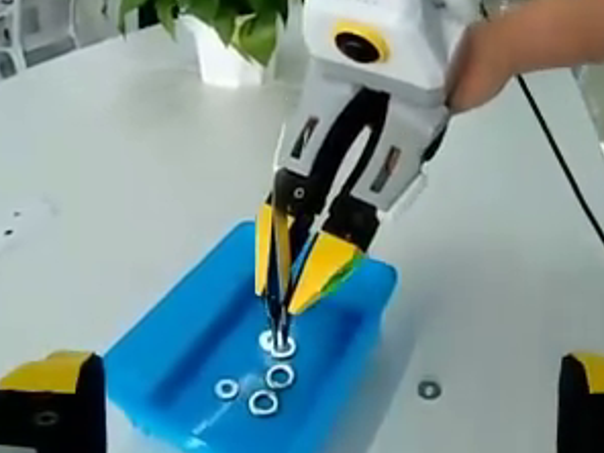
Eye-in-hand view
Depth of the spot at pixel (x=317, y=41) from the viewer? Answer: About 19.9 cm.
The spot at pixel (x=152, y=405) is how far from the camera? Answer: 24.4 cm, roughly.
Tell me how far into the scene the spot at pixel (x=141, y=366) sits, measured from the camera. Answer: The depth is 24.2 cm.
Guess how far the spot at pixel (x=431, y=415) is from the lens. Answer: 24.6 cm or so.
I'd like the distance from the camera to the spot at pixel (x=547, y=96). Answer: That's 71.3 cm.
